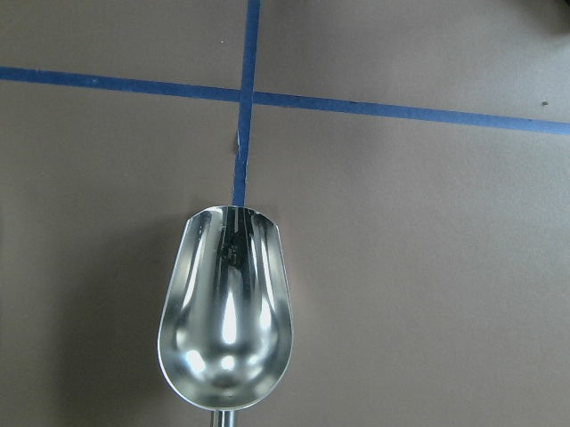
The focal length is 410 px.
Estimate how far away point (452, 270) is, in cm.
35.7
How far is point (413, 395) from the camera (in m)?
0.357
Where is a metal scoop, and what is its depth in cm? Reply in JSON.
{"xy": [226, 325], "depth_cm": 31.3}
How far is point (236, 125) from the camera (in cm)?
33.3
